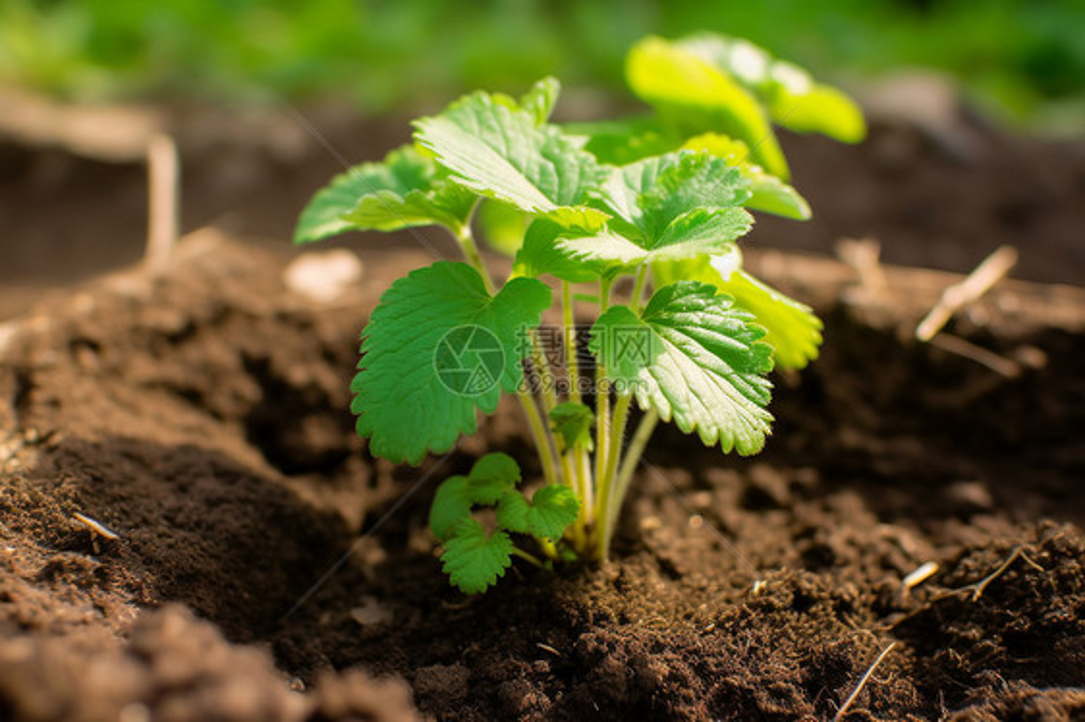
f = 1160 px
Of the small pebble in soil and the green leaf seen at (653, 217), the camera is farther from the small pebble in soil.
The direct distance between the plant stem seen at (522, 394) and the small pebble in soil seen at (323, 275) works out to 17 cm.
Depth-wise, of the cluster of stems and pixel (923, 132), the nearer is the cluster of stems.
